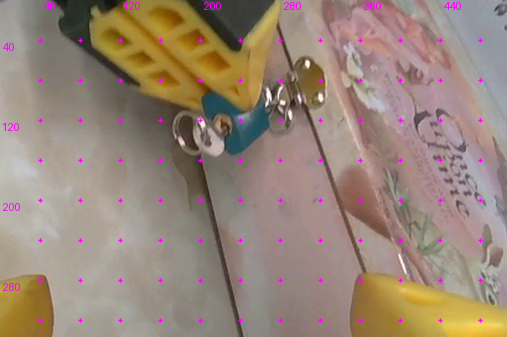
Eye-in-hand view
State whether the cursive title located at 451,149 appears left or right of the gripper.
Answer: Right.
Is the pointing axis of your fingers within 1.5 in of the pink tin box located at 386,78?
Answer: No.
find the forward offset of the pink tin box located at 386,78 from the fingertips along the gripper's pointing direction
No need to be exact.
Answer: 6 in.
